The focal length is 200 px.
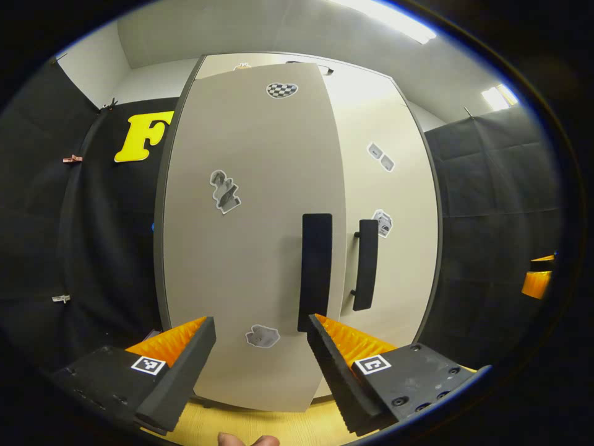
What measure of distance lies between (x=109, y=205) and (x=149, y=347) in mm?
898

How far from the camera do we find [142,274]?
612 mm

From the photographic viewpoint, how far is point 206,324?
0.117 m

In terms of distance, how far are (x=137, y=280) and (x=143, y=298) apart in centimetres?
9.3

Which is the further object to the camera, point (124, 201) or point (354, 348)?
point (124, 201)

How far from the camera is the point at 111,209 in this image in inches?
22.59

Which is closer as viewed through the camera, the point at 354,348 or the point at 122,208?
the point at 354,348

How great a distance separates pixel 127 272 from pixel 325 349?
883 mm

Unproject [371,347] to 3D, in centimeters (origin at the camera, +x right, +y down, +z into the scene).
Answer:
(4.9, 8.1, 9.0)

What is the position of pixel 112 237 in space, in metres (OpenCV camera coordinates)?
(-0.772, 0.069, 0.565)

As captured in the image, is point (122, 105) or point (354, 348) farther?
point (122, 105)

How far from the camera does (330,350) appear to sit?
90mm

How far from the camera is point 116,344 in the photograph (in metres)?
0.474

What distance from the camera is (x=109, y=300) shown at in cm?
51.1

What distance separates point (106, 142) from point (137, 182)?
0.362 m

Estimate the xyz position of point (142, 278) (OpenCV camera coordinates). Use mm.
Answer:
(-635, 269, 609)

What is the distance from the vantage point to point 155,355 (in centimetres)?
6.2

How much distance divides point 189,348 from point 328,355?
0.080 meters

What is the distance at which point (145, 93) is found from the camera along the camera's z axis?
67.3cm

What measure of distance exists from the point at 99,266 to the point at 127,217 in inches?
11.85

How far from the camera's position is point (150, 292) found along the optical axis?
24.31 inches
